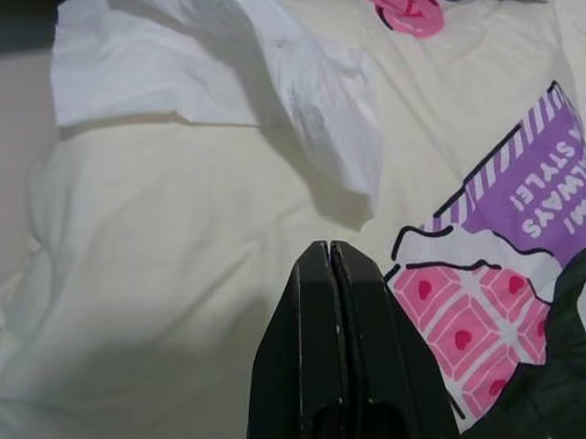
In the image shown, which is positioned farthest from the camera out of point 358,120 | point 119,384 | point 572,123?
point 572,123

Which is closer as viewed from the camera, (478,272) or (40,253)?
(40,253)

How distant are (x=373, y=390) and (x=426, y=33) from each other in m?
0.26

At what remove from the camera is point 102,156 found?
187 mm

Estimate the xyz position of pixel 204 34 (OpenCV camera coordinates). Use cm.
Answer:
(-4.1, -8.5, 21.0)

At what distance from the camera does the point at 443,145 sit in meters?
0.24

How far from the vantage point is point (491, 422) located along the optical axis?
0.752 feet

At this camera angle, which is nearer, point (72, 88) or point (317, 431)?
point (317, 431)

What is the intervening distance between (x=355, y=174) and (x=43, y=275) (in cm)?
13.0

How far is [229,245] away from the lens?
0.19 meters

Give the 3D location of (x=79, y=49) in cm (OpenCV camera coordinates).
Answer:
(-9.4, -7.5, 20.2)

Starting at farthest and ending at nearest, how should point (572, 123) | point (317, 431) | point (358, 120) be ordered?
point (572, 123) → point (358, 120) → point (317, 431)

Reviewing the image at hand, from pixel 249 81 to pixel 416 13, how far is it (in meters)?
0.14

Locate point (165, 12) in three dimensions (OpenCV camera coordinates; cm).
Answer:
(-5.8, -9.5, 21.0)

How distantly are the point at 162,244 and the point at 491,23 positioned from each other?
0.25 meters

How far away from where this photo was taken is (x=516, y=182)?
0.800 ft

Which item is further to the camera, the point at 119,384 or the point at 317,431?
the point at 119,384

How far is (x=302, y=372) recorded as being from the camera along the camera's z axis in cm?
7.1

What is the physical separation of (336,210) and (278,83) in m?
0.06

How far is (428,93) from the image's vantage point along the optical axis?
249mm

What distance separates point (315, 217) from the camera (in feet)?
0.67

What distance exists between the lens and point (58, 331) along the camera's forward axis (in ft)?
0.57

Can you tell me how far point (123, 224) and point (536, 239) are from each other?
0.20 m
